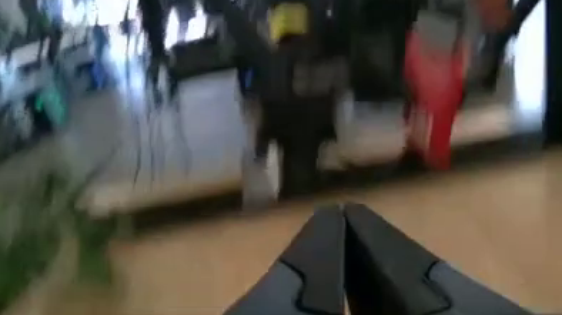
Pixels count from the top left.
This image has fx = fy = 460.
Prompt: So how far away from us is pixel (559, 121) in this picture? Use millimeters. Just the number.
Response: 590

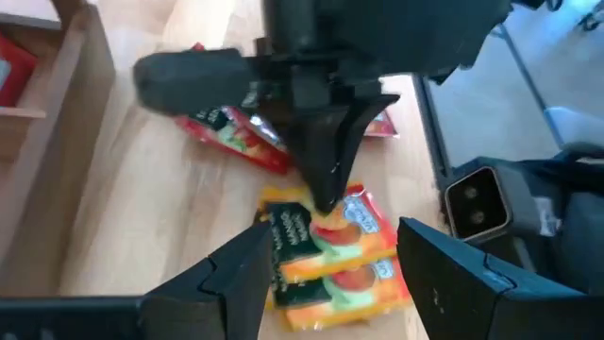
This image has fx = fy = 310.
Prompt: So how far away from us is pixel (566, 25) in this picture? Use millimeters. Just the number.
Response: 2619

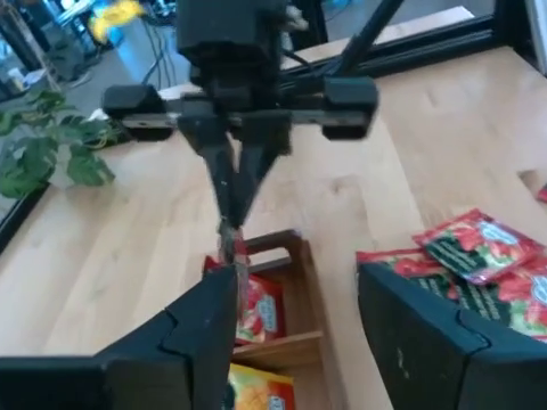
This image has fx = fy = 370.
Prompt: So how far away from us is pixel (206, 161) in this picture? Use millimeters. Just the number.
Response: 238

